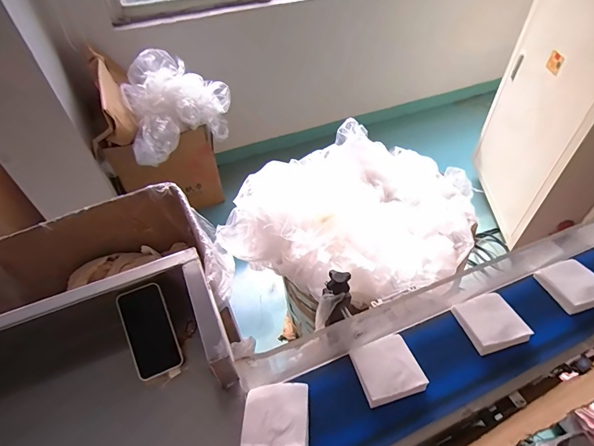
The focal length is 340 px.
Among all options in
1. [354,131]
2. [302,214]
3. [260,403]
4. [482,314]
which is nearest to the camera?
[260,403]

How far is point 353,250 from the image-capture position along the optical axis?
35.53 inches

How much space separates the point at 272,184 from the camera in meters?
1.01

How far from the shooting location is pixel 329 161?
3.971 ft

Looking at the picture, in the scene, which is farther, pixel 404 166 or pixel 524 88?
pixel 524 88

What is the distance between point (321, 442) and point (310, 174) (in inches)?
28.78

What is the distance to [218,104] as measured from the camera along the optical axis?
172.0 cm

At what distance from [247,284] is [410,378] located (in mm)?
1210

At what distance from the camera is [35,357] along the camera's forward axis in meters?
0.64

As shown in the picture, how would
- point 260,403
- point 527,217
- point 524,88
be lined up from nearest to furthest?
point 260,403, point 527,217, point 524,88

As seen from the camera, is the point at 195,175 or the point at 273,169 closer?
the point at 273,169

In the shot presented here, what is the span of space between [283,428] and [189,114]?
149.8 centimetres

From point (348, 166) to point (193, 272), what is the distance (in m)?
0.74

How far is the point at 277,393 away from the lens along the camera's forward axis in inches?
21.44

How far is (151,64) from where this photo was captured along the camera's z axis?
1.63 meters

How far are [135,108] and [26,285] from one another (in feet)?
2.85

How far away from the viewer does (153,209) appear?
3.650ft

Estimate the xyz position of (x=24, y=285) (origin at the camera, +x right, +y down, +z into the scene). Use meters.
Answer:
(-0.825, 0.190, 1.041)

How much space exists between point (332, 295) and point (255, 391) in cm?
20.1

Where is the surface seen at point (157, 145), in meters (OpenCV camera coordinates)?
(-0.645, -0.357, 1.588)

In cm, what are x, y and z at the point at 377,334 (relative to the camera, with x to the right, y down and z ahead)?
(14.4, 19.9, 61.4)

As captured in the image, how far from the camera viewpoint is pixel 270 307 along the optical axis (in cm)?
170.5

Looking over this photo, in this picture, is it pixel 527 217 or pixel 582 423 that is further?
pixel 527 217
